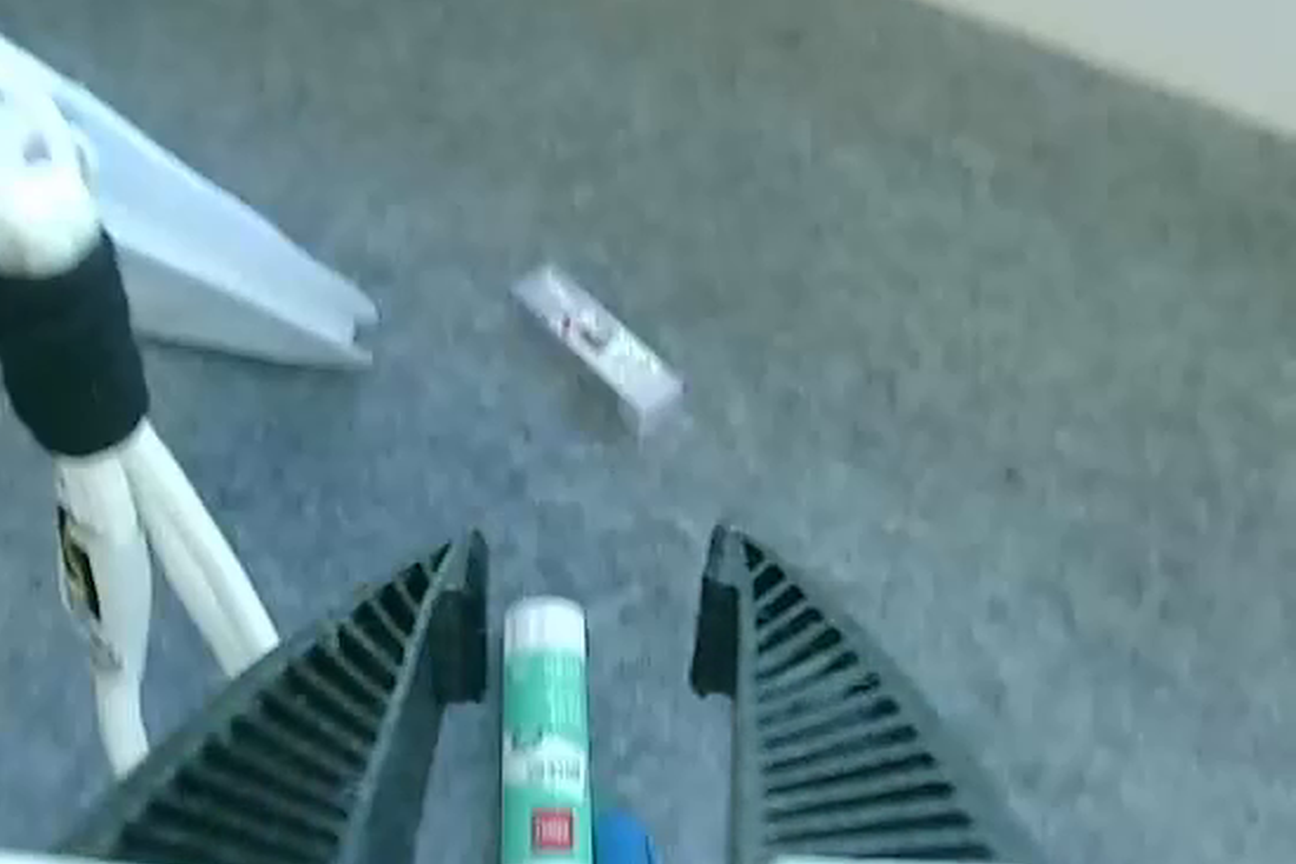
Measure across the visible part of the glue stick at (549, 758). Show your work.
Real size: about 1.8 cm
Edges: (503, 758), (587, 758)
Size in pixels = 587 - 503 = 84 px
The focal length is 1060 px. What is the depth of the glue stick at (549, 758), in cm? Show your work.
Depth = focal length * real size / size in pixels = 1060 * 1.8 / 84 = 22.7 cm
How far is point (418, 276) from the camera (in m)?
0.34
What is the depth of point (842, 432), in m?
0.30
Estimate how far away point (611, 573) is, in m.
0.27
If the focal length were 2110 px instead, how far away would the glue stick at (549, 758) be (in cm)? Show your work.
Depth = focal length * real size / size in pixels = 2110 * 1.8 / 84 = 45.2 cm
